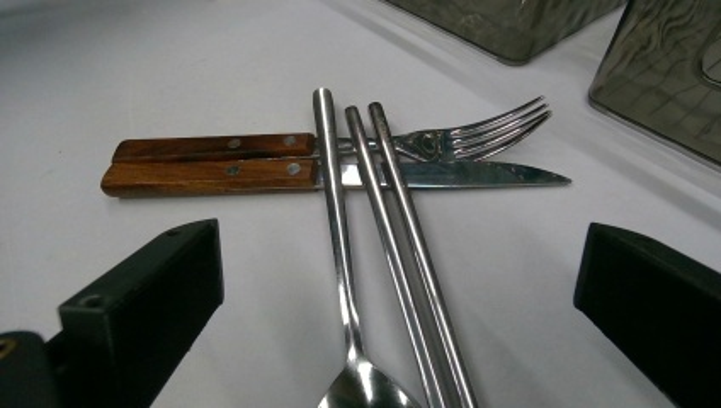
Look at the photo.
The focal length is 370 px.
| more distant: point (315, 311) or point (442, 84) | point (442, 84) |
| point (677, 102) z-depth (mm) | 152 |
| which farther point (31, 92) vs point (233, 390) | point (31, 92) |
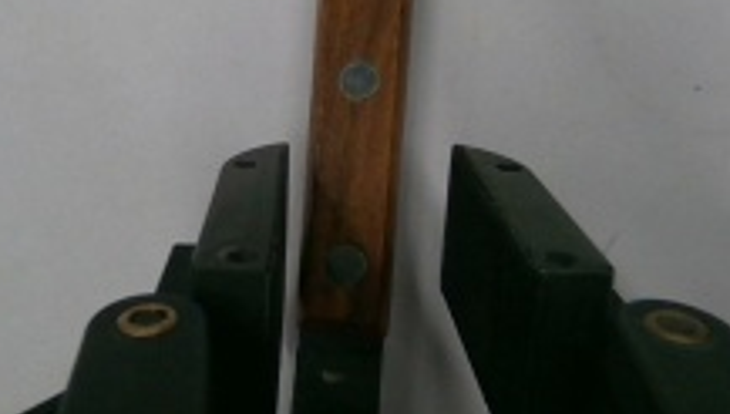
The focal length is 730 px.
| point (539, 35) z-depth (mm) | 119 |
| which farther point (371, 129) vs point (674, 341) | point (371, 129) |
